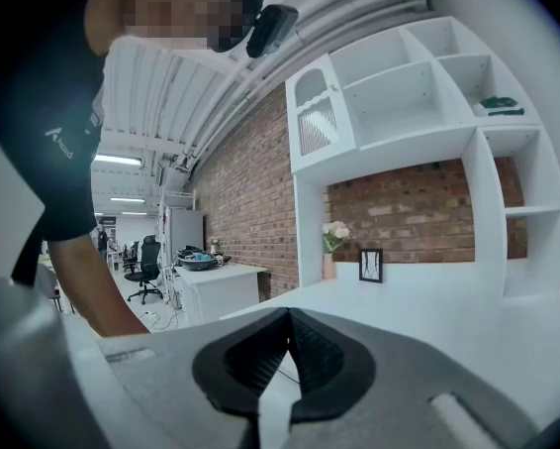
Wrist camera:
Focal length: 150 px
Of the point at (202, 143) and the point at (288, 221), is the latter farther from the camera? Answer in JSON. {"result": false}
How far into the scene is the point at (345, 244), counting from the camera (millimetres)? Answer in JSON. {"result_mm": 805}
How much larger is the depth of the point at (224, 224) than that of the point at (291, 140) (millimetres)? Answer in JSON. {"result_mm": 1261}
the depth at the point at (315, 256) (millimetres)? Answer in JSON. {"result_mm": 733}
Camera-to-point at (231, 198) range (millimetres)? Answer in JSON. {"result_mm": 1830}
Can you estimate how far the point at (202, 143) is from the point at (224, 224) (millimetres)? Answer in JSON. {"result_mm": 1405}
